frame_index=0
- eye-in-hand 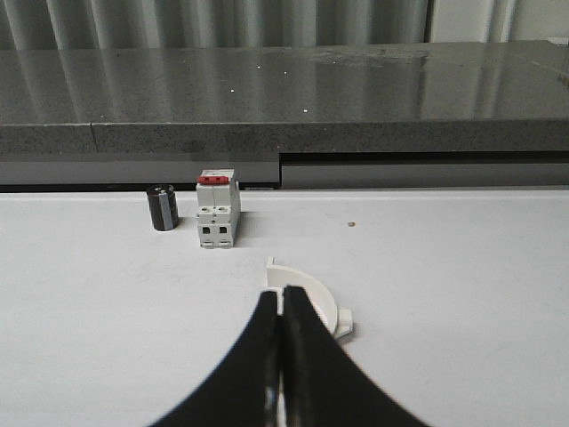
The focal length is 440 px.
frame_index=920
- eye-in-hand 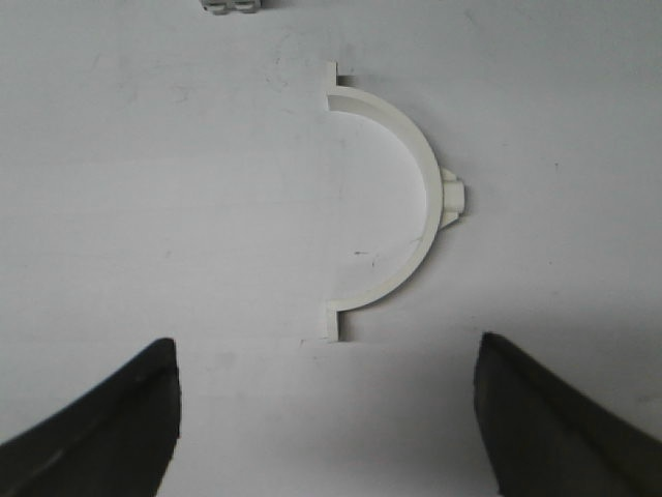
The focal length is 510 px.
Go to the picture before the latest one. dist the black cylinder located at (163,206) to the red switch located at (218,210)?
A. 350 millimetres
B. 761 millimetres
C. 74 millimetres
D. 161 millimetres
C
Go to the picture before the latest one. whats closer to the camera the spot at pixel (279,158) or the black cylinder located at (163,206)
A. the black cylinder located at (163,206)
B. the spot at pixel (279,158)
A
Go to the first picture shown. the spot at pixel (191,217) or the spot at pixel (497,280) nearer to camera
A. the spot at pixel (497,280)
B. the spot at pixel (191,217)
A
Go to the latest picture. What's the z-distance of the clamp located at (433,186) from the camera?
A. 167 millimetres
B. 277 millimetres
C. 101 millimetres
B
